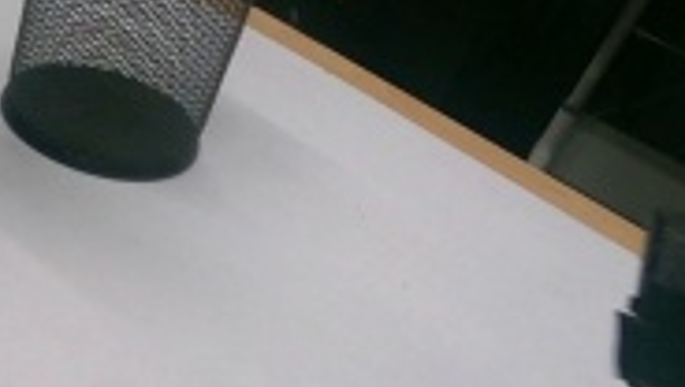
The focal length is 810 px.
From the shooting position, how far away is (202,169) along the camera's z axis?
0.33 m

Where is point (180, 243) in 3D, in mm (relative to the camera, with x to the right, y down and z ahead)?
(-58, 18, 281)

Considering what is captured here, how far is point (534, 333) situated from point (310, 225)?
97 mm

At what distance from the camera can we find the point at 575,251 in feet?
1.35

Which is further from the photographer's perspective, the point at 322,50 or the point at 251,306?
the point at 322,50

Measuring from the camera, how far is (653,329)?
3.60 inches

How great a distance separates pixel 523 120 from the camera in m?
1.76

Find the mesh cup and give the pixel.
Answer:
(135, 13)

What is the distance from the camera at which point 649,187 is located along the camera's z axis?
1.72 metres

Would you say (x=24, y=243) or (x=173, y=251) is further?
(x=173, y=251)

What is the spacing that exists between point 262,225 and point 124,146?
6.1cm

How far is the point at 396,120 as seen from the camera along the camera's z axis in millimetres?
466

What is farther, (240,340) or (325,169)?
(325,169)

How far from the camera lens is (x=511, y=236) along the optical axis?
399 mm

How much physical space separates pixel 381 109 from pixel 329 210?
5.51 inches

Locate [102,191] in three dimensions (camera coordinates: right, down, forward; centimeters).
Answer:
(-8.8, -0.1, 28.6)

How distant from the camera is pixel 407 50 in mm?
1840

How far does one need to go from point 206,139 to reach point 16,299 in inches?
5.76
